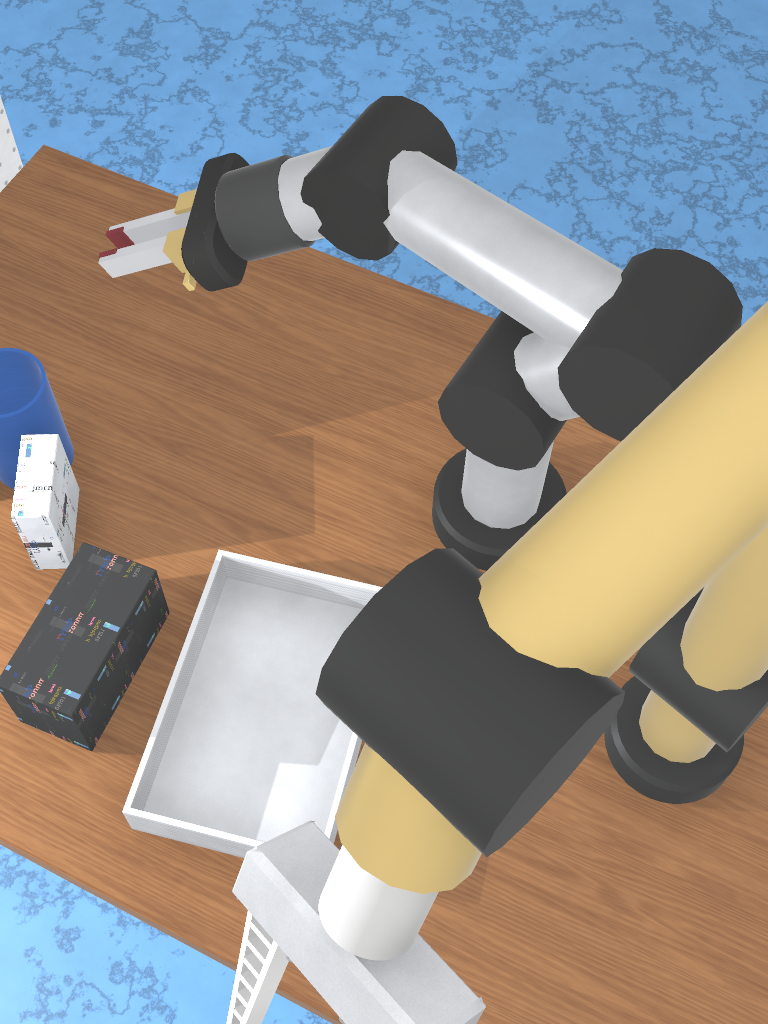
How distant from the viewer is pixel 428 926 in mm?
851

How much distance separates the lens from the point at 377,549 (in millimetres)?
1003

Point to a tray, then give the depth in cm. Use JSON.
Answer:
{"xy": [250, 712], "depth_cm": 92.6}

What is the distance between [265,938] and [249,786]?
0.369 metres

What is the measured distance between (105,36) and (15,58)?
6.76 inches

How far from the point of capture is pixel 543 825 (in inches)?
34.96

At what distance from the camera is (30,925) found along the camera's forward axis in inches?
58.38

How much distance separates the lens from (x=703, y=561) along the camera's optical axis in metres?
0.412

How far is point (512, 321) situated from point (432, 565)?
45.0 centimetres

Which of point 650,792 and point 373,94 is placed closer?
point 650,792

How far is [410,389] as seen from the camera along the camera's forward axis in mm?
1085

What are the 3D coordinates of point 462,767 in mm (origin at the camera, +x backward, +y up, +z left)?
(-398, -83, -26)

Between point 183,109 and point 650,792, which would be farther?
point 183,109

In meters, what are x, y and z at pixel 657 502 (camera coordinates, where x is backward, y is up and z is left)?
(-0.407, 0.003, -0.091)

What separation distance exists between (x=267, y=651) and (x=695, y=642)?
35.0 cm

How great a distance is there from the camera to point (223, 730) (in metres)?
0.919

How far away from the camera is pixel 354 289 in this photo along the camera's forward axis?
1143 mm
